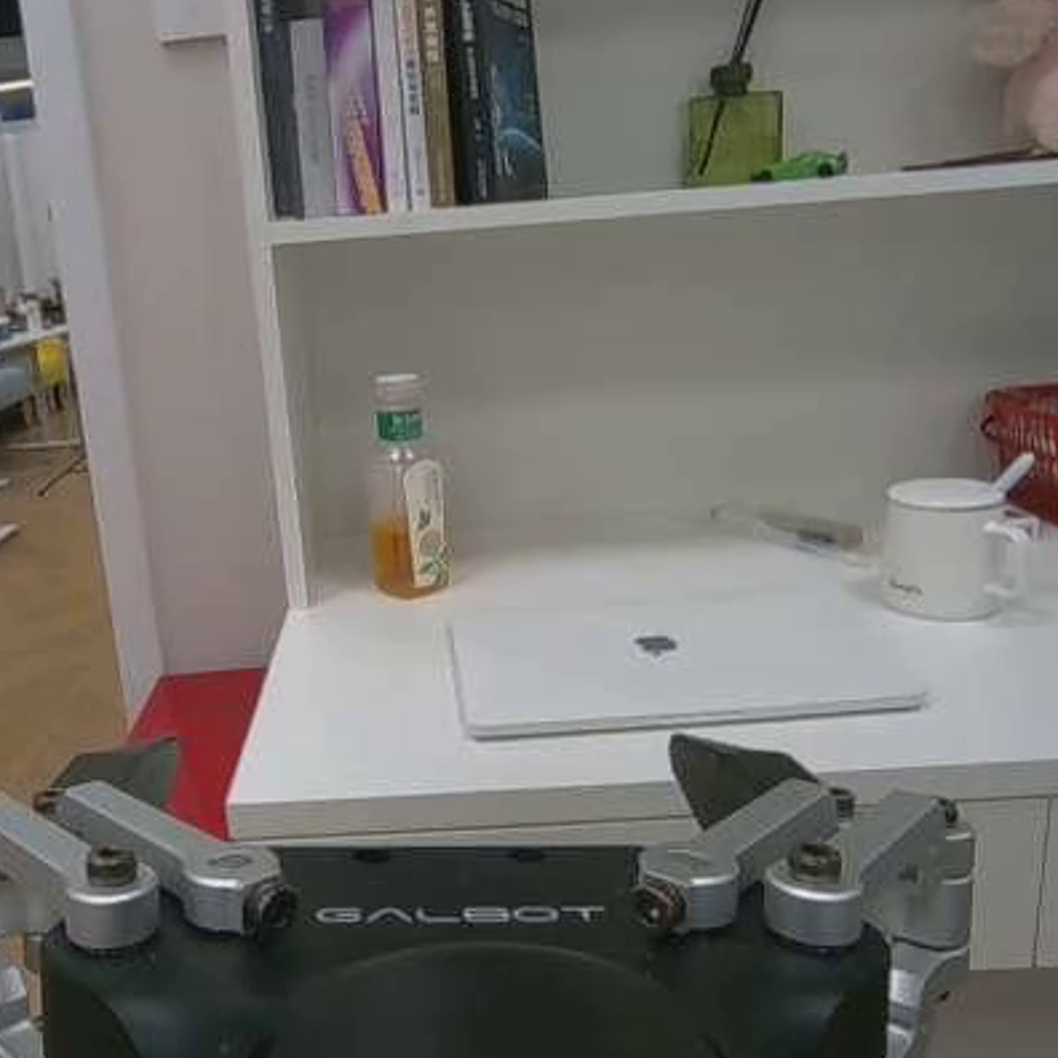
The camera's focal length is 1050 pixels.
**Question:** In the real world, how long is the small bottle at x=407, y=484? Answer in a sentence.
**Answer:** It comes to about 201 mm.

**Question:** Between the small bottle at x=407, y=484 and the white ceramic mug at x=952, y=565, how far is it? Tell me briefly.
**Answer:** Somewhere around 434 mm.

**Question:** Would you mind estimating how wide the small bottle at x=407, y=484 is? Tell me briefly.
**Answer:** Around 65 mm, I'd say.

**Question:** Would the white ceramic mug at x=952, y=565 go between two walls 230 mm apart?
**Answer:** Yes

